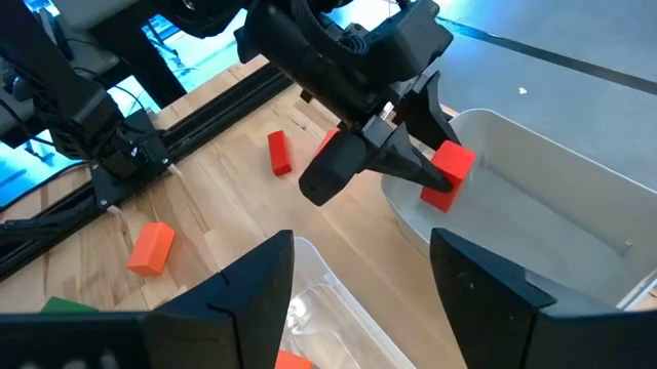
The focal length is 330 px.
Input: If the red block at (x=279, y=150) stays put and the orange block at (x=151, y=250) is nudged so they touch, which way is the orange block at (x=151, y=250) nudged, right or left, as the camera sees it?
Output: right
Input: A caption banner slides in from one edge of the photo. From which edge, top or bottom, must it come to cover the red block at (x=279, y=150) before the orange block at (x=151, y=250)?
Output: top
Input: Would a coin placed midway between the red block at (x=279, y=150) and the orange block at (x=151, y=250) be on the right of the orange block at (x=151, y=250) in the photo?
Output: yes
